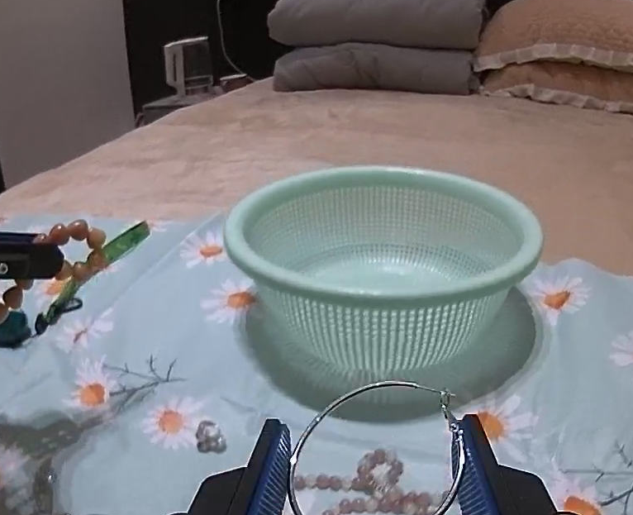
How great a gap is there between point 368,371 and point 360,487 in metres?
0.084

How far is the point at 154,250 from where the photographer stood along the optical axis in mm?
488

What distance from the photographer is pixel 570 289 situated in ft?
1.195

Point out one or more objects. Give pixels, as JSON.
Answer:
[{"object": "bracelet", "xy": [80, 236]}, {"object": "large silver hoop earring", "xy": [373, 467]}]

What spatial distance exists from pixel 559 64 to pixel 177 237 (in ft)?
3.989

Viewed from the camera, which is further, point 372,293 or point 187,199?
point 187,199

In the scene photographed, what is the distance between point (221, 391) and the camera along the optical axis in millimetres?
302

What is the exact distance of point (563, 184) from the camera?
607 millimetres

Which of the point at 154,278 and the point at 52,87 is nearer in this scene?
the point at 154,278

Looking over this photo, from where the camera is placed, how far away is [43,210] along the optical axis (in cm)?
66.9

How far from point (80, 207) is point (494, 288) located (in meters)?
0.591

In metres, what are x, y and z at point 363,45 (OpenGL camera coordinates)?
(0.125, 0.621, -1.397)

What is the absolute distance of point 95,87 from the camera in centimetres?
212.9

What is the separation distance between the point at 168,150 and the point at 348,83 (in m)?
0.722

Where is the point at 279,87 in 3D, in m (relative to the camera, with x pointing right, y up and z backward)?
(-0.119, 0.524, -1.508)

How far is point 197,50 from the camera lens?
182.6cm

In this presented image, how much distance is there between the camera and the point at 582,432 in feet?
0.804

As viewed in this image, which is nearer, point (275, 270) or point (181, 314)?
point (275, 270)
